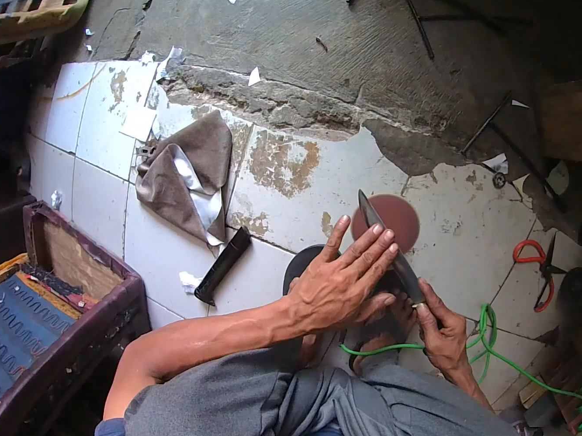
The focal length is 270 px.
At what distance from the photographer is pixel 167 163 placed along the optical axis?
49.5cm

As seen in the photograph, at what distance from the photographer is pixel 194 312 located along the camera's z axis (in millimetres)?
609

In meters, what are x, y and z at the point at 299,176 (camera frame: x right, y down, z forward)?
(0.015, -0.075, 0.480)

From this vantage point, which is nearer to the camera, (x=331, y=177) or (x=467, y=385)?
(x=467, y=385)

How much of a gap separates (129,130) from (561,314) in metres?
1.18

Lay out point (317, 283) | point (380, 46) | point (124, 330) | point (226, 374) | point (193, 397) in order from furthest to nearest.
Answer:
point (124, 330) → point (380, 46) → point (317, 283) → point (226, 374) → point (193, 397)

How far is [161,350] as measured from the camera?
0.27 m

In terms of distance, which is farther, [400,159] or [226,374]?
[400,159]

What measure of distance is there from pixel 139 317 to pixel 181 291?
0.18 m

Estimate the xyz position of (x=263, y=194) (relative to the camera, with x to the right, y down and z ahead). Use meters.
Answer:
(-0.053, -0.045, 0.504)

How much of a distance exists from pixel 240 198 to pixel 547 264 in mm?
682

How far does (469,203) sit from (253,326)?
420 mm

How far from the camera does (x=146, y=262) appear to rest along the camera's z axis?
620 mm

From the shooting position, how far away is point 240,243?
52.7 centimetres

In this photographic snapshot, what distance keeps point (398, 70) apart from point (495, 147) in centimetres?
23.2

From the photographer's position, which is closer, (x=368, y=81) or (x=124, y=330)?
(x=368, y=81)

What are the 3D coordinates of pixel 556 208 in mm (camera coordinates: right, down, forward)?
(555, -36, 357)

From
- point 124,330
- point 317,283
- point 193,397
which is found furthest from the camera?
point 124,330

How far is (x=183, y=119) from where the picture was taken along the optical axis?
50.7cm

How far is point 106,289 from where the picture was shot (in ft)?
2.13

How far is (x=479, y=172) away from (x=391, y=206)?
0.728 feet

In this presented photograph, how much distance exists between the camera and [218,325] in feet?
1.02

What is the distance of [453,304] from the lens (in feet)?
1.53
